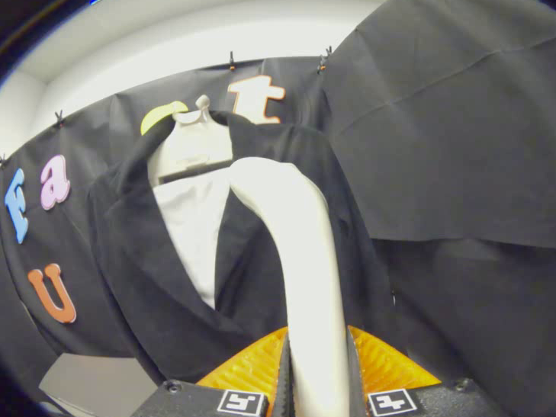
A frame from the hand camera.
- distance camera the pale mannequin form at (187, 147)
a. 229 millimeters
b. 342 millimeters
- b
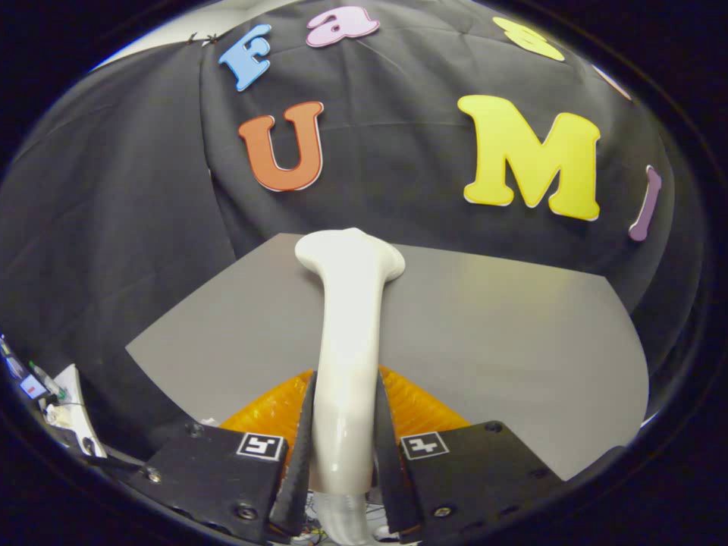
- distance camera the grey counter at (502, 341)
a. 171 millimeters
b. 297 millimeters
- a
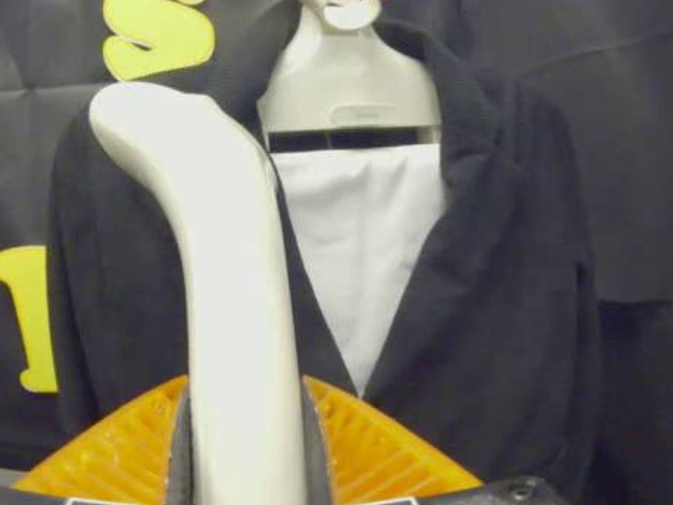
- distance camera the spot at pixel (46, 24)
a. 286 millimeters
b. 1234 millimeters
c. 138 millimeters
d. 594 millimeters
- d
